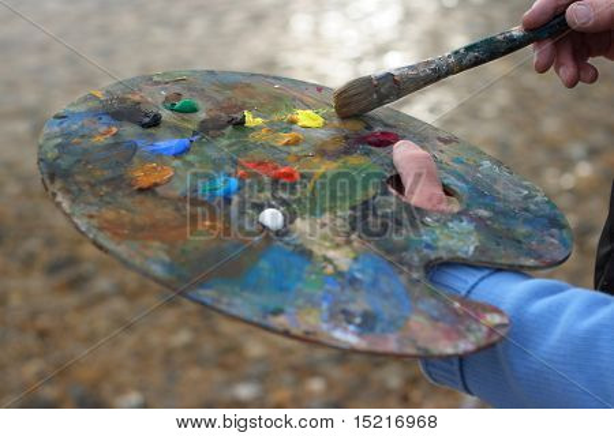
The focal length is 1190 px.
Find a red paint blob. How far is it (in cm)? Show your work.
Location: (269, 170)
Opposite edges: (239, 169), (299, 175)
Size in the image = sqrt((299 - 239)^2 + (175 - 169)^2) = 60 px
Real size: about 4.1 cm
Depth = focal length * real size / size in the image = 1190 * 4.1 / 60 = 81.3 cm
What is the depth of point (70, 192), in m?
0.760
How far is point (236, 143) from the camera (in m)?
0.840
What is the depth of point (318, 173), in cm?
82.0
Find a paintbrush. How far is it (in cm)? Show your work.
Location: (435, 68)
Opposite edges: (334, 106), (566, 22)
Size in the image = sqrt((566 - 334)^2 + (106 - 22)^2) = 247 px
Real size: about 18.7 cm
Depth = focal length * real size / size in the image = 1190 * 18.7 / 247 = 90.1 cm
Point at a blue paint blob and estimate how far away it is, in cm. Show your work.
Location: (169, 146)
Opposite edges: (141, 149), (191, 143)
Size in the image = sqrt((191 - 141)^2 + (149 - 143)^2) = 50 px
Real size: about 3.5 cm
Depth = focal length * real size / size in the image = 1190 * 3.5 / 50 = 83.3 cm
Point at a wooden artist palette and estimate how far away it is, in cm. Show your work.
Location: (318, 194)
Opposite edges: (44, 141), (564, 259)
Size in the image = sqrt((564 - 44)^2 + (259 - 141)^2) = 533 px
Real size: about 35.1 cm
Depth = focal length * real size / size in the image = 1190 * 35.1 / 533 = 78.4 cm
